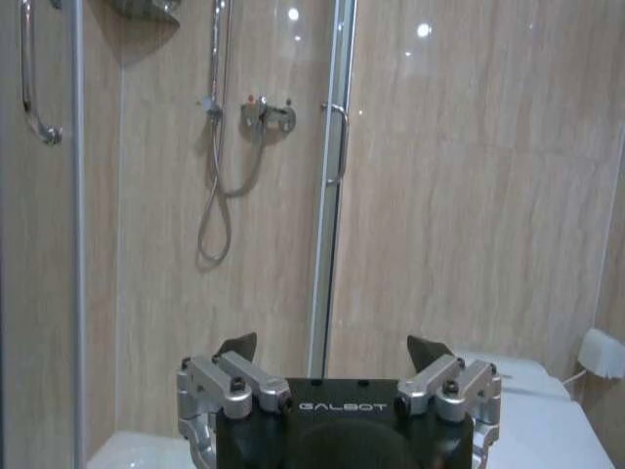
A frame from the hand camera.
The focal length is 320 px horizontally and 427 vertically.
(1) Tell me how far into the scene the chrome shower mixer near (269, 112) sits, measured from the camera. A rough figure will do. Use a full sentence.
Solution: The photo places the chrome shower mixer near (269, 112) at a depth of 1.2 metres.
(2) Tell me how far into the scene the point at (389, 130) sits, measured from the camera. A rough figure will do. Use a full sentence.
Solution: The photo places the point at (389, 130) at a depth of 1.3 metres.
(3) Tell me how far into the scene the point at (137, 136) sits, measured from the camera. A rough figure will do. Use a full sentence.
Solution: The photo places the point at (137, 136) at a depth of 1.3 metres.
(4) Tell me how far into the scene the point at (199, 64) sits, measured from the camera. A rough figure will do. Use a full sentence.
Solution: The photo places the point at (199, 64) at a depth of 1.2 metres.
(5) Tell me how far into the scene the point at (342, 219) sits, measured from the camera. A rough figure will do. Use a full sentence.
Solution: The photo places the point at (342, 219) at a depth of 1.3 metres.
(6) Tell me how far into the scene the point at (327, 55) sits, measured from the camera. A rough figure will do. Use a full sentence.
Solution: The photo places the point at (327, 55) at a depth of 1.2 metres.
